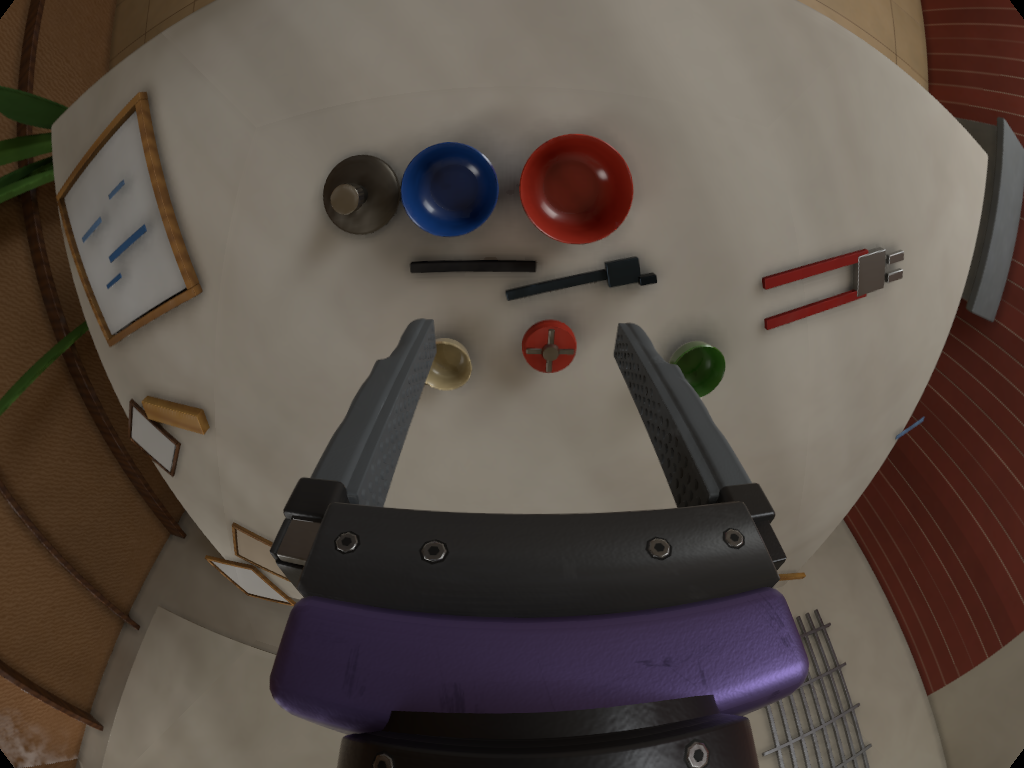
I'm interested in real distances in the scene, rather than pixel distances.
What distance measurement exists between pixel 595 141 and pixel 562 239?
0.117 metres

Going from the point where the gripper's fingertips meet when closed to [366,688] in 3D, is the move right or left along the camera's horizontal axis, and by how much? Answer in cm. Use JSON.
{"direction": "left", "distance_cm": 2.5}

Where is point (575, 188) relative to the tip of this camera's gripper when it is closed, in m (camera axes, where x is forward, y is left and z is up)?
(0.236, -0.069, 0.210)

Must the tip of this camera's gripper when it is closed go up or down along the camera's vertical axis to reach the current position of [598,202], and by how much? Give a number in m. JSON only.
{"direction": "up", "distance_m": 0.195}

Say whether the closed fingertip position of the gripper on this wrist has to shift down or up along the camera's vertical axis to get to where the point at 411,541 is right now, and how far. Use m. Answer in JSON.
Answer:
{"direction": "down", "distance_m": 0.047}

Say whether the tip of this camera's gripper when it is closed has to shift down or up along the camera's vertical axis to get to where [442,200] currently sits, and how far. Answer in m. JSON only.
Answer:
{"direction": "up", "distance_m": 0.198}

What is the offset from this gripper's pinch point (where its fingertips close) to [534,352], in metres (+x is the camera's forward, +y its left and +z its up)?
(0.312, -0.022, 0.019)

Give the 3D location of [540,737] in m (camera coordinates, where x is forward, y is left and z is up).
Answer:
(0.026, -0.003, -0.035)

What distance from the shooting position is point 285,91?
31.9cm

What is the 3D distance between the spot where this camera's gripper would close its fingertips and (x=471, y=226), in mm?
284

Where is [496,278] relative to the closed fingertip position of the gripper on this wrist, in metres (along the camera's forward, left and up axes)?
(0.307, 0.026, 0.114)

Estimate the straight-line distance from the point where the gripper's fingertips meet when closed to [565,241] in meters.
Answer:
0.269

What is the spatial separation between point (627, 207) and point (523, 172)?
11.9cm

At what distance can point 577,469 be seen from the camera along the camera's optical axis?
2.168 feet

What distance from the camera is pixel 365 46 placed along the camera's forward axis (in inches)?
11.81

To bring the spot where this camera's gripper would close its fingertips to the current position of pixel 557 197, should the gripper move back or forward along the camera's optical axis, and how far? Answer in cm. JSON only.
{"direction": "forward", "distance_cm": 24.3}

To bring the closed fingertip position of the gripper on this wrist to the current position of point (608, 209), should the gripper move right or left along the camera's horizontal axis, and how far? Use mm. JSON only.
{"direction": "right", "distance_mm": 107}

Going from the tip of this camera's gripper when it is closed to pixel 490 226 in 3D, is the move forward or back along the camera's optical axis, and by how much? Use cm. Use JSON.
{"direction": "forward", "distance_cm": 26.9}

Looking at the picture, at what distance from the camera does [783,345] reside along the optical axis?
1.704 ft

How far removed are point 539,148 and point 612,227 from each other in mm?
118
